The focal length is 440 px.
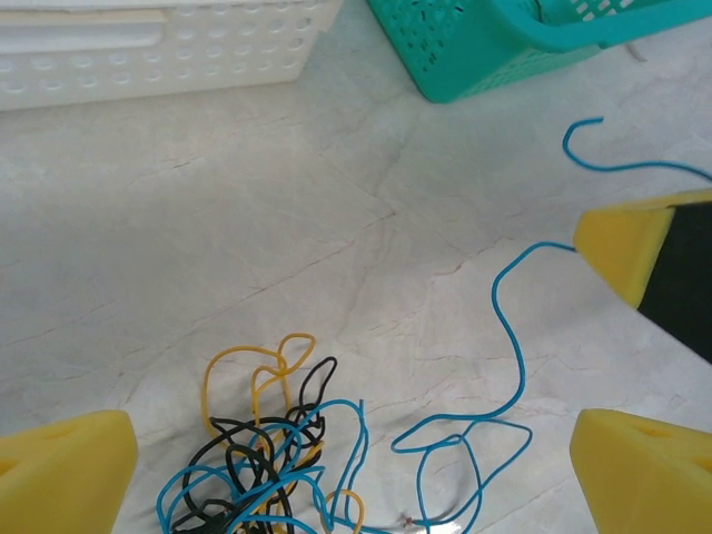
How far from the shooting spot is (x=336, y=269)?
24.8cm

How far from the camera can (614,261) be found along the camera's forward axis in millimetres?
149

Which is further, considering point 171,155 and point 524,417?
point 524,417

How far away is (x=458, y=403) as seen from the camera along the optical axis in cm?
25.2

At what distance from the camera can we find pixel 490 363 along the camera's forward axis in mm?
267

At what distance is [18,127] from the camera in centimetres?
20.9

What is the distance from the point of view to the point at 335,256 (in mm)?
251

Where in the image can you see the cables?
(267, 467)

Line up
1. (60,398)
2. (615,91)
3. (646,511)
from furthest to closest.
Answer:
(615,91)
(60,398)
(646,511)

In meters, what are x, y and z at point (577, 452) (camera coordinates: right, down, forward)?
(0.048, 0.039, 0.092)

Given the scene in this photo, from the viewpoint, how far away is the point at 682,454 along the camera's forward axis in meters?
0.070

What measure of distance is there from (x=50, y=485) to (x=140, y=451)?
138mm

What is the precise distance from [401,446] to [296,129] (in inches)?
7.55

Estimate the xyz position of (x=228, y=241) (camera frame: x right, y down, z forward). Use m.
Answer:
(-0.064, -0.014, 0.231)

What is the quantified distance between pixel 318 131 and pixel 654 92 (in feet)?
1.174

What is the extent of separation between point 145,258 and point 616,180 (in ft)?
1.185

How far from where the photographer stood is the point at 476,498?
0.239m

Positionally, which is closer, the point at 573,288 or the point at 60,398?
the point at 60,398
